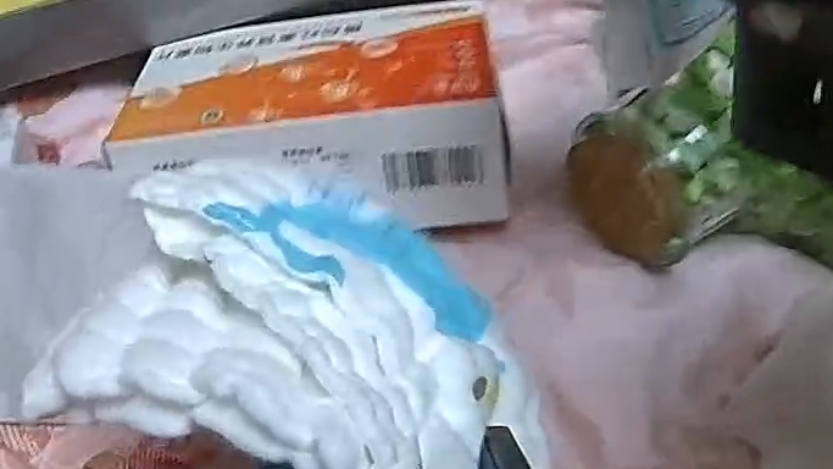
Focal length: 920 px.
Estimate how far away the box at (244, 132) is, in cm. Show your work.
Real size ≈ 12.5 cm
Endpoints: (104, 144), (504, 112)
Size in the image = √((504 - 104)² + (144 - 112)²) = 401 px
Distance = focal length · real size / size in the image = 920 · 12.5 / 401 = 28.7 cm
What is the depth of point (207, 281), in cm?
14.9
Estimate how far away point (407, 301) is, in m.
0.153
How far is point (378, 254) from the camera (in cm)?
15.6
